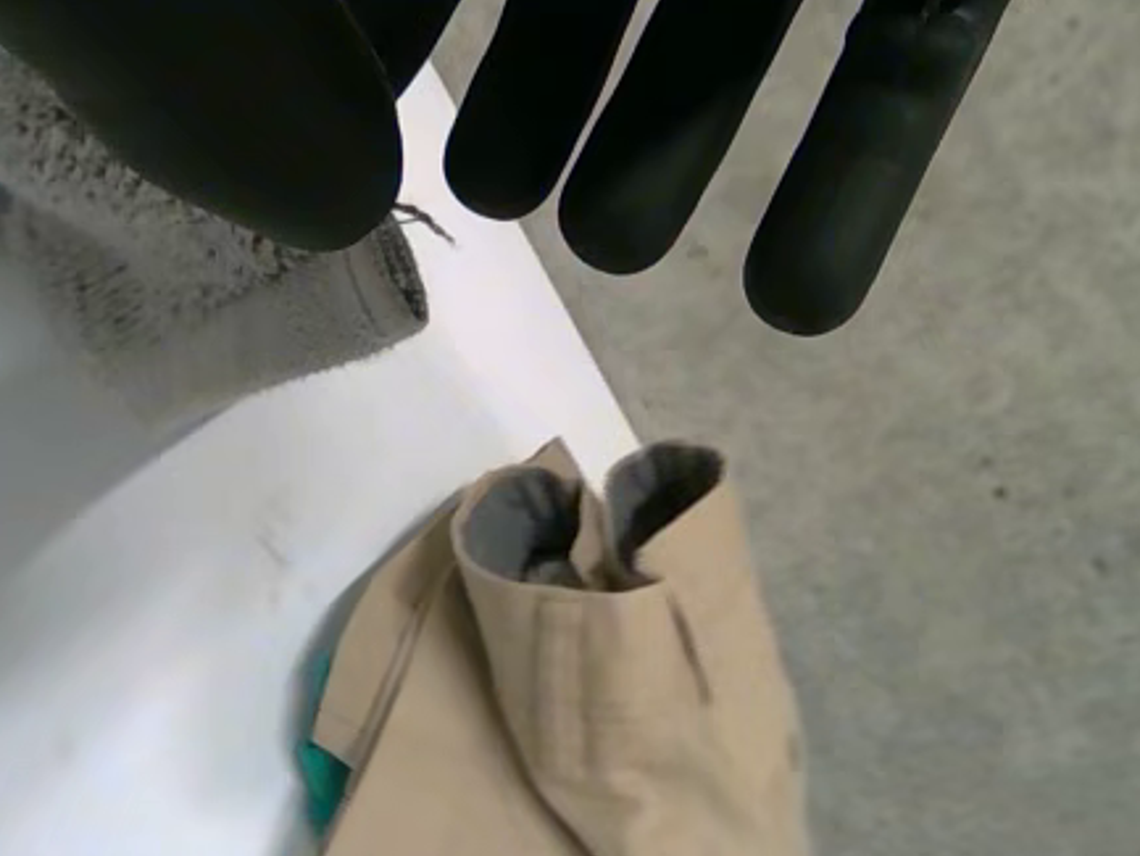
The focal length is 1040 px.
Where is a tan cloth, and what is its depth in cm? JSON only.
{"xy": [564, 709], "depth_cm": 31.3}
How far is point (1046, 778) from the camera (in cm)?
71.0
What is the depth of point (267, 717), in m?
0.374
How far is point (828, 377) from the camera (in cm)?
70.2
